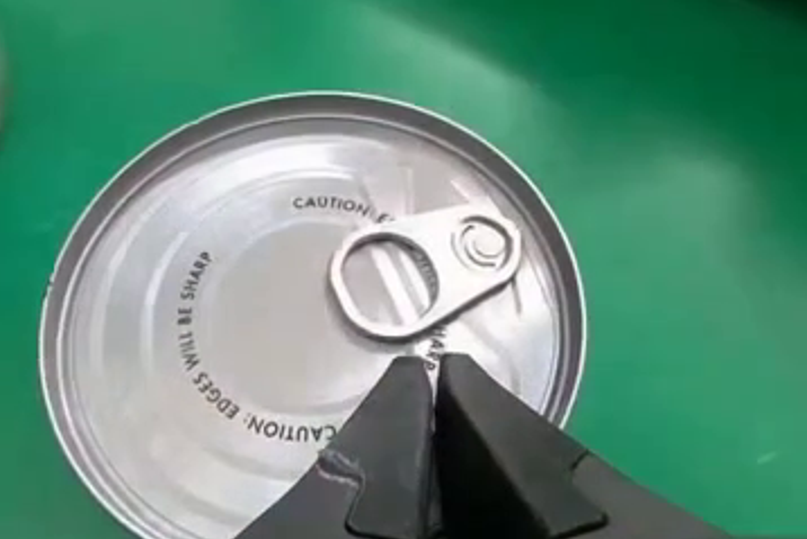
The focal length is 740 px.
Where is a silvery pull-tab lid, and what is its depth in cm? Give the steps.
Position in the image: (465, 242)
Edges: (335, 299), (519, 238)
Apparent size = √((519 - 335)² + (299 - 238)²) = 194 px
Actual size ≈ 3.2 cm
Depth = focal length · actual size / apparent size = 740 · 3.2 / 194 = 12.2 cm
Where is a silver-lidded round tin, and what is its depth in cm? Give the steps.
Position in the image: (210, 368)
Edges: (43, 390), (550, 212)
Apparent size = √((550 - 43)² + (390 - 212)²) = 537 px
Actual size ≈ 8.6 cm
Depth = focal length · actual size / apparent size = 740 · 8.6 / 537 = 11.9 cm
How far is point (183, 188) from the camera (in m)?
0.125
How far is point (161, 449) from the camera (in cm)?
11.0
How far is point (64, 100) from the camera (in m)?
0.178
